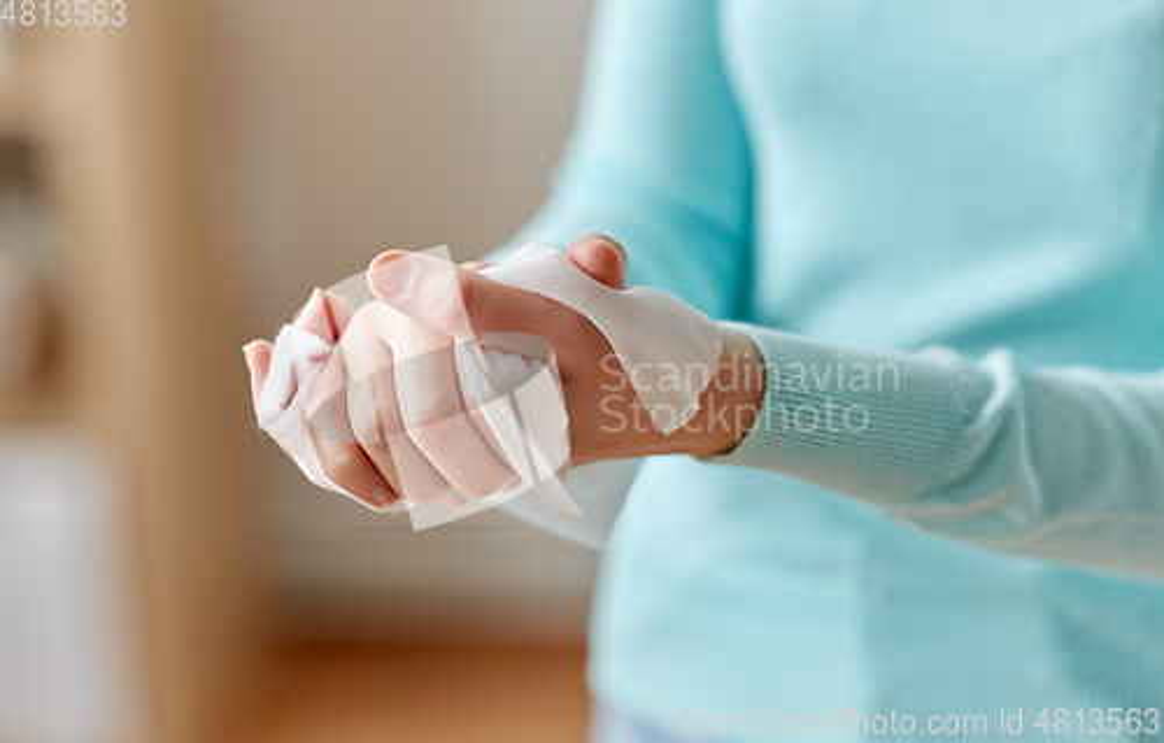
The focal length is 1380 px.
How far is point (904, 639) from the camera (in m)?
0.726
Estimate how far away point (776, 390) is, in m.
0.588
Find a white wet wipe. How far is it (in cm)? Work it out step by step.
Location: (527, 390)
Edges: (261, 418), (718, 362)
Span in the image = √((718 - 261)² + (418 - 362)²) = 460 px
Real span ≈ 18.0 cm
Distance = focal length · real span / span in the image = 1380 · 18.0 / 460 = 54.0 cm
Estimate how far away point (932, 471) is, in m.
0.624
